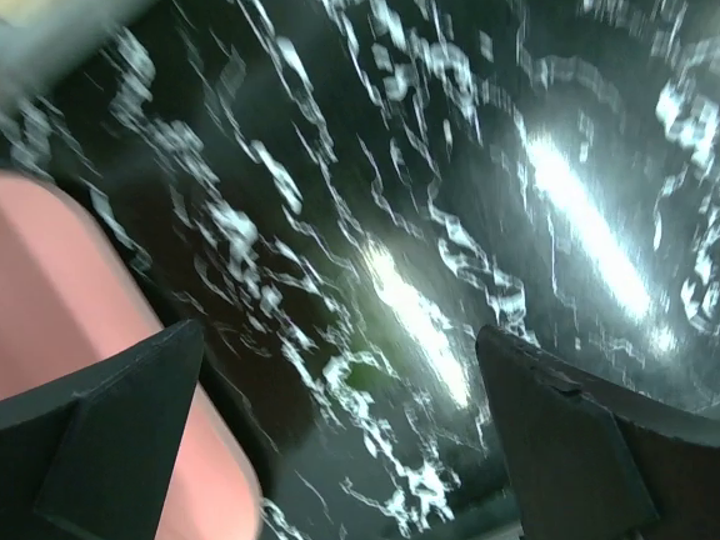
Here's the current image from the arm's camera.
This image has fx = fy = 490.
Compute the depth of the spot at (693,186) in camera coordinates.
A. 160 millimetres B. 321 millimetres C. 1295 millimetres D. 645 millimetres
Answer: B
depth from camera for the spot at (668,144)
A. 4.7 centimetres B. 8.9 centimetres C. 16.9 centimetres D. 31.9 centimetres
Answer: D
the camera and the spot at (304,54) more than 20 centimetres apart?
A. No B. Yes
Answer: B
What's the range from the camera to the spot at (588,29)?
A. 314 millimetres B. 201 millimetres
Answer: A
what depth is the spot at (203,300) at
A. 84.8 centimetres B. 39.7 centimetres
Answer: B
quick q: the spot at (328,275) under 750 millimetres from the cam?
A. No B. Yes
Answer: B
